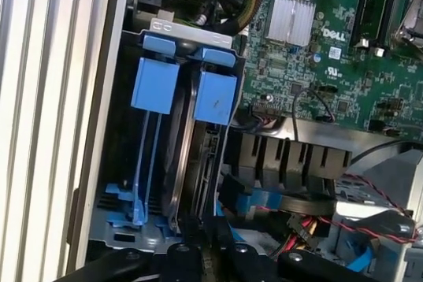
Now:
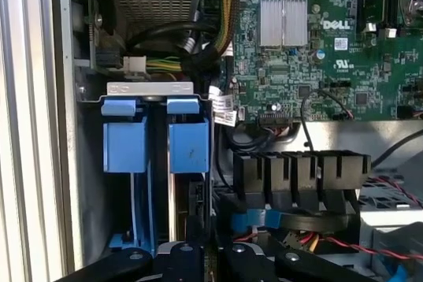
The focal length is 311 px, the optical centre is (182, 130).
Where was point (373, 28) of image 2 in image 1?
[366, 44]
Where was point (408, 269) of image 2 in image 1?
[373, 251]
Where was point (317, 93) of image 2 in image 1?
[307, 93]
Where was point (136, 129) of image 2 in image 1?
[171, 70]
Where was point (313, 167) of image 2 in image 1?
[303, 153]
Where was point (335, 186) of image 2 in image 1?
[317, 173]
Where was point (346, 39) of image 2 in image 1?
[339, 50]
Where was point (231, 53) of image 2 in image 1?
[246, 33]
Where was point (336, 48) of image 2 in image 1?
[330, 56]
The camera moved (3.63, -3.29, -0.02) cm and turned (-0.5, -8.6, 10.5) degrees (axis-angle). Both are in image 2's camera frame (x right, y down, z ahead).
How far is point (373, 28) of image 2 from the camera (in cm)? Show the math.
Match in image 1: (366, 44)
Lens distortion: small
With the camera's turn undone = (366, 44) rotated by (0.5, 8.6, -10.5) degrees = (414, -8)
Disparity in x = 414 - 373 = 41 px
Pixels from centre = 414 - 182 = 232 px
Depth = (focal length · move right - pixels from centre · move ahead) / disparity = (311 · 3.63 - 232 · (-0.02)) / 41 = (1128.93 - (-4.64)) / 41 = 1133.57 / 41 = 27.6 cm
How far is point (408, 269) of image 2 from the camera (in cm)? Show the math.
Match in image 1: (373, 251)
Lens distortion: small
With the camera's turn undone = (373, 251) rotated by (0.5, 8.6, -10.5) degrees = (465, 217)
Disparity in x = 465 - 408 = 57 px
Pixels from centre = 465 - 182 = 283 px
Depth = (focal length · move right - pixels from centre · move ahead) / disparity = (311 · 3.63 - 283 · (-0.02)) / 57 = (1128.93 - (-5.66)) / 57 = 1134.59 / 57 = 19.9 cm
